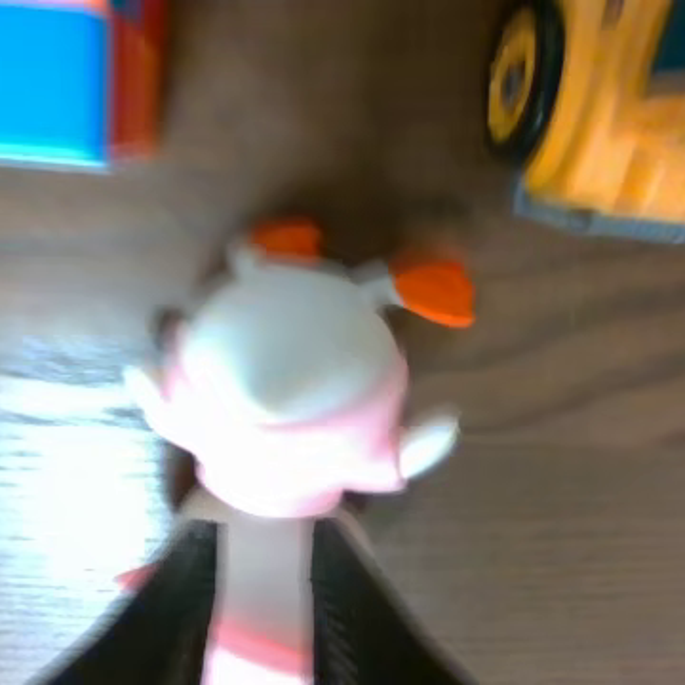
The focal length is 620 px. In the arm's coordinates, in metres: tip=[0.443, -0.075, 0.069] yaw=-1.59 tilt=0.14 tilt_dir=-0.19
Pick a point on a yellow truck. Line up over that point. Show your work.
Yellow truck: at (666, 96)
Going straight down, the gripper lands at: (256, 463)
Gap right in the picture ≈ 0.063 m
Gap up in the picture ≈ 0.070 m
Picture right, in the arm's axes = (cos(yaw), sin(yaw)) = (cos(-1.59), sin(-1.59)) = (-0.019, -1.000)
Picture up, in the arm's axes = (-sin(yaw), cos(yaw)) = (1.000, -0.019)
Move = gap right × picture right + gap up × picture up = 0.063 × (-0.019, -1.000) + 0.070 × (1.000, -0.019) = (0.069, -0.064) m
Goal = tip + move = (0.443, -0.075) + (0.069, -0.064) = (0.512, -0.139) m
Distance to move = √(0.069² + (-0.064)²) = 0.094 m
Lined up to begin with (within 0.02 m)? 0.094 ≥ 0.02, so no
